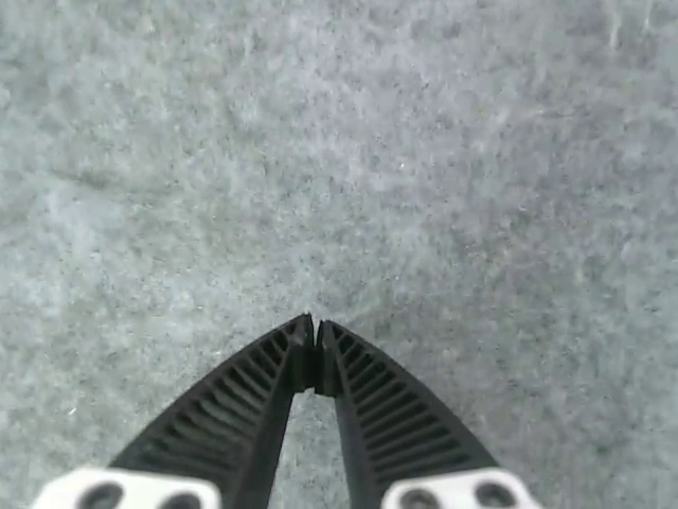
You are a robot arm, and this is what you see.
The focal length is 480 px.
Question: What's the depth of the point at (504,207) in this frame?
A) 13.6 centimetres
B) 28.2 centimetres
Answer: A)

Question: Need depth of the point at (338,52) from the camera.
A) 23.0 centimetres
B) 14.3 centimetres
C) 8.9 centimetres
Answer: B)

Question: How far away from the viewer does the point at (591,372) sit?
A) 13.1 centimetres
B) 23.7 centimetres
Answer: A)

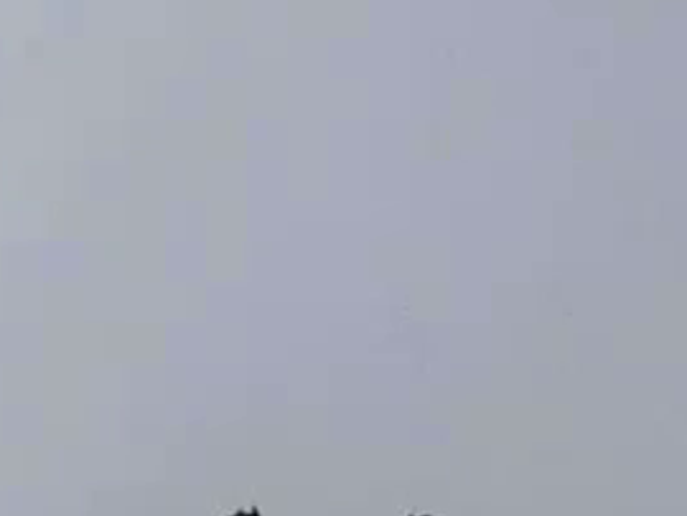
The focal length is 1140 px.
Question: What's the depth of the point at (240,468) in this frame?
A) 20.1 centimetres
B) 87.8 centimetres
C) 42.1 centimetres
Answer: C)

Question: Need depth of the point at (321,209) from the camera.
A) 79.1 centimetres
B) 21.1 centimetres
C) 40.9 centimetres
D) 153.0 centimetres
Answer: C)

Question: How far away from the viewer does the point at (67,11) sit?
A) 97.0 centimetres
B) 45.0 centimetres
Answer: B)

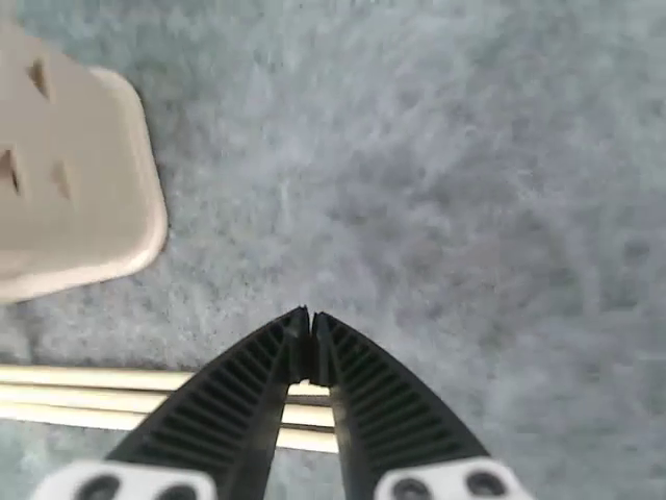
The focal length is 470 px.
Question: What's the depth of the point at (489,169) in this frame?
A) 14.8 centimetres
B) 29.4 centimetres
Answer: A)

Question: Need depth of the point at (146,329) from the camera.
A) 68.9 centimetres
B) 16.4 centimetres
C) 33.6 centimetres
D) 141.1 centimetres
Answer: B)

Question: How far away from the viewer does the point at (212,467) sit?
A) 8.1 centimetres
B) 3.9 centimetres
Answer: A)

